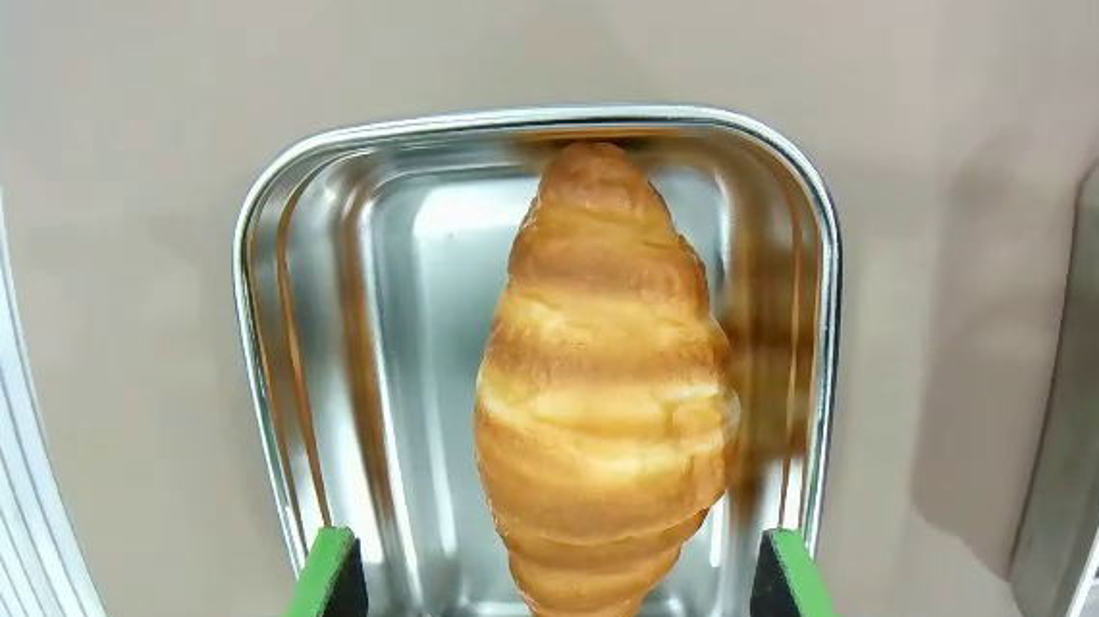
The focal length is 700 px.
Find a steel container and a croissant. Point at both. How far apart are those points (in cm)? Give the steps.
Steel container: at (295, 259), depth ≈ 15.8 cm
Croissant: at (604, 396), depth ≈ 15.6 cm
Gap in the image plane ≈ 8.0 cm
Depth gap = 15.8 - 15.6 = 0.2 cm
Distance = √(gap in the image plane² + depth gap²) = √(8.0² + 0.2²) = 8.0 cm
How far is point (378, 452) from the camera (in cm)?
20.4
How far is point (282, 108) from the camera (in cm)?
18.4
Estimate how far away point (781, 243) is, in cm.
15.8
